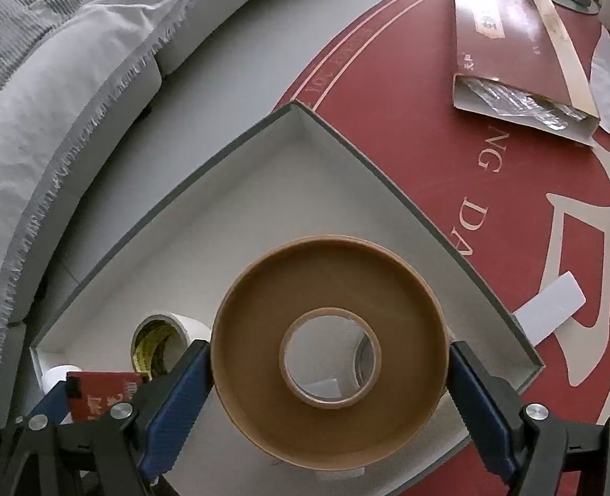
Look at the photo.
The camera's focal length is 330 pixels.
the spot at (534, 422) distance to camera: 0.059 meters
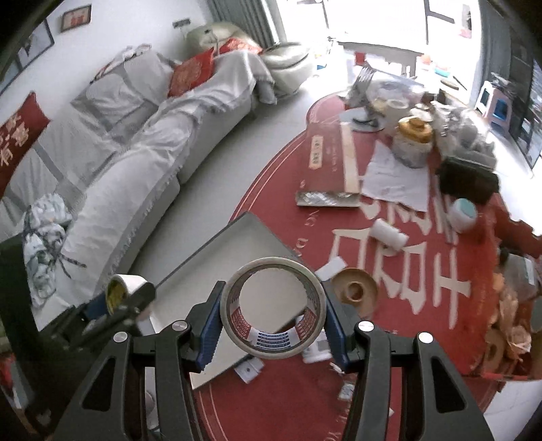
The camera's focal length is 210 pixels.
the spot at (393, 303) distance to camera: 0.279 meters
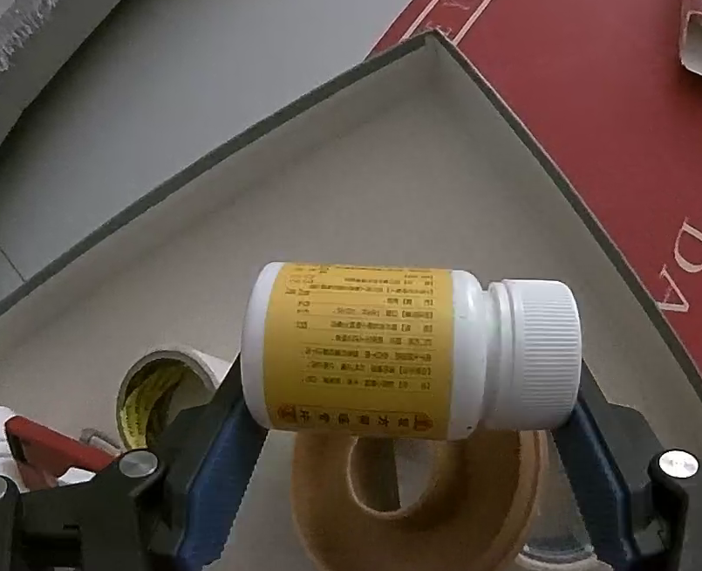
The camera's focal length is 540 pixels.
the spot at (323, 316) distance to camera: 0.093 meters
